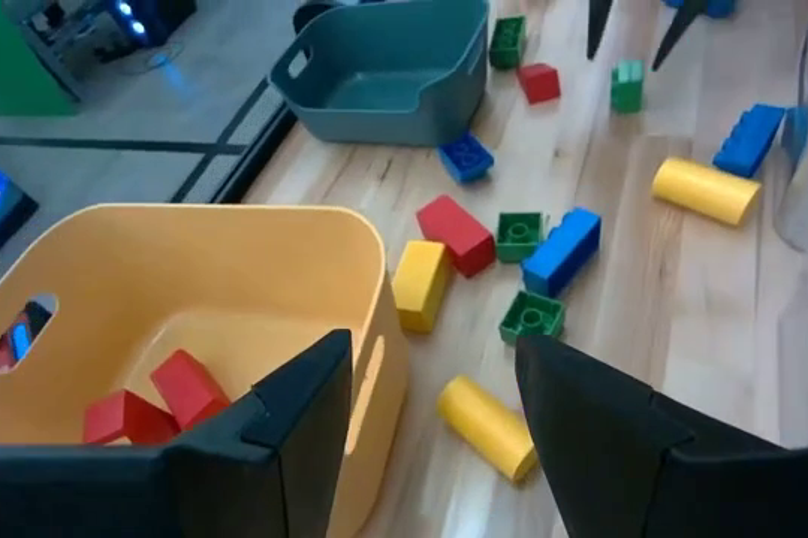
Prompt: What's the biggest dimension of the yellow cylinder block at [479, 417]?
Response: About 0.065 m.

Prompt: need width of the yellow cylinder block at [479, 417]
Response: About 0.029 m.

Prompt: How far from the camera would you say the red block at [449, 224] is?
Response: About 0.373 m.

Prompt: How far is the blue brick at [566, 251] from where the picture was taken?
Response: About 0.325 m.

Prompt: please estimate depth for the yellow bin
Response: About 0.377 m.

